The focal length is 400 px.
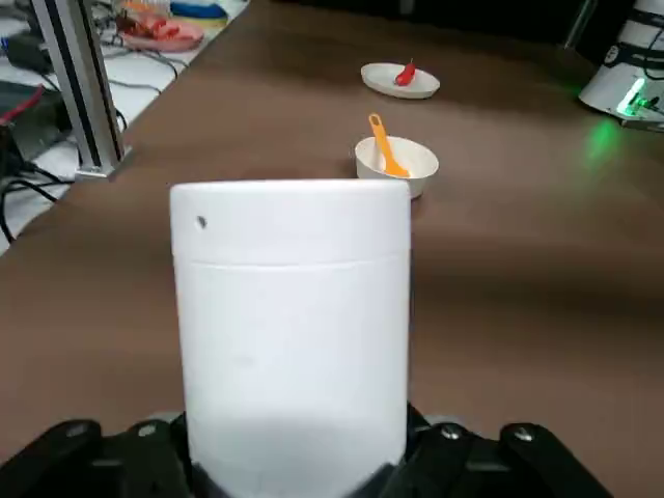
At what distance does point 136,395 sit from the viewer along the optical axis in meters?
0.313

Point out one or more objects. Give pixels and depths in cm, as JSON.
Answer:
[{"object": "metal post", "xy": [78, 93], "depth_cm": 46.2}]

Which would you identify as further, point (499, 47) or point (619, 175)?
point (499, 47)

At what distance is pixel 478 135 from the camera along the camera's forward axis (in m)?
0.771

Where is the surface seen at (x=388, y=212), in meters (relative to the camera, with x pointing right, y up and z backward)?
(0.012, 0.009, -0.085)

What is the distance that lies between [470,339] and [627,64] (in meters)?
0.884

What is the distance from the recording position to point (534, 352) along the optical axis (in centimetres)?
39.6

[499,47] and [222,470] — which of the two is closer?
[222,470]

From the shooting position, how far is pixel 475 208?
1.899ft

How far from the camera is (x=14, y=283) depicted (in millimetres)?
378

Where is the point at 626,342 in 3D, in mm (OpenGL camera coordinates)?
(307, -93, -419)

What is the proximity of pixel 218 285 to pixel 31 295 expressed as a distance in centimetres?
38.9

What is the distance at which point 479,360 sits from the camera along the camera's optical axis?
14.95 inches

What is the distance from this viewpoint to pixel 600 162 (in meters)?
0.751

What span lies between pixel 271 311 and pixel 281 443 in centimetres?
3.0

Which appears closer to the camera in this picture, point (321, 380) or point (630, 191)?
point (321, 380)

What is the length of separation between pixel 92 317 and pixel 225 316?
343mm

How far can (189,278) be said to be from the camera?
0.280 ft
